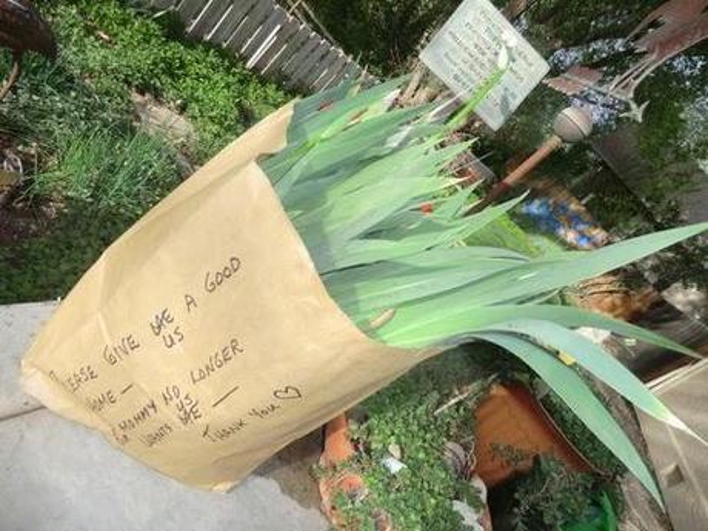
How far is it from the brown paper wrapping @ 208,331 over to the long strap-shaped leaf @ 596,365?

0.48 meters.

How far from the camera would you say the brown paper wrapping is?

1.30 meters.

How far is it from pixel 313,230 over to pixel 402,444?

0.61 meters.

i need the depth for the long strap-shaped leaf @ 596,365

1.26 meters.

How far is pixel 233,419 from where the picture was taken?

1.34 meters.

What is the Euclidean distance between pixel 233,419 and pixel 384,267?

0.28 meters.

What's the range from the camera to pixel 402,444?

1.82 meters.

